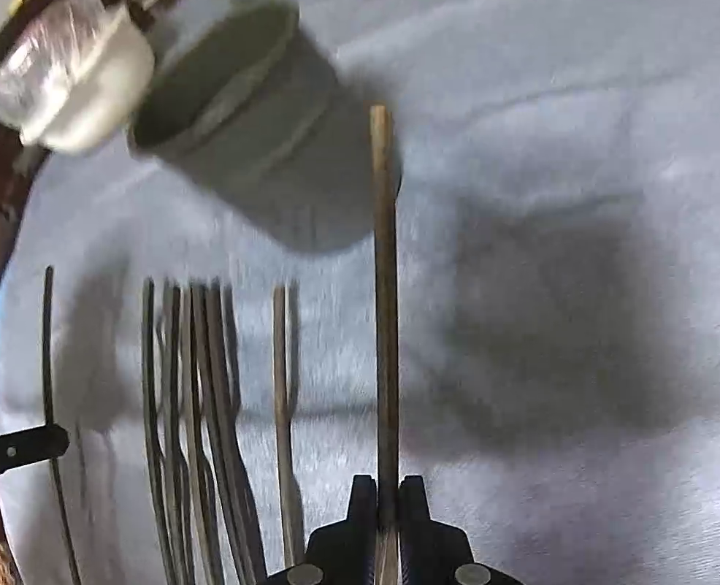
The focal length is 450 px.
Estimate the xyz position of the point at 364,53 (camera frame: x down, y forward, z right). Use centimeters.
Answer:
(-15.4, 25.8, 0.1)

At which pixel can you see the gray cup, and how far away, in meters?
(258, 146), 0.147 meters

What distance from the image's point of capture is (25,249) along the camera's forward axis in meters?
0.436

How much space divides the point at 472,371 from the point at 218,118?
12.5cm

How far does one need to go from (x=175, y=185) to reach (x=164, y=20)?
0.397 meters

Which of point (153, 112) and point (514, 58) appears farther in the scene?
point (514, 58)

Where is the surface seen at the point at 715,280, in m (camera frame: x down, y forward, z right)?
(-0.011, 0.129, 0.131)

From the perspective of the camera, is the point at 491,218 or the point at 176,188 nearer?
the point at 491,218

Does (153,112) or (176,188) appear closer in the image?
(153,112)

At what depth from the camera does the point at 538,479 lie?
0.135 m

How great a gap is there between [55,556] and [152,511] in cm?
15.0

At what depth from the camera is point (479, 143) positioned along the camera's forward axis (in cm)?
19.6

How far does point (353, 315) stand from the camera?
0.631ft

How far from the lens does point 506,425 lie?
147 mm

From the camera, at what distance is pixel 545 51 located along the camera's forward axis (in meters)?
0.200

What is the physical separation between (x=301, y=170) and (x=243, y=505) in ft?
0.477

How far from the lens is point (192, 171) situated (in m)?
0.156

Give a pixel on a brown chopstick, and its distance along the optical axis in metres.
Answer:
(386,292), 0.135 metres

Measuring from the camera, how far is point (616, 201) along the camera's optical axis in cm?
15.8
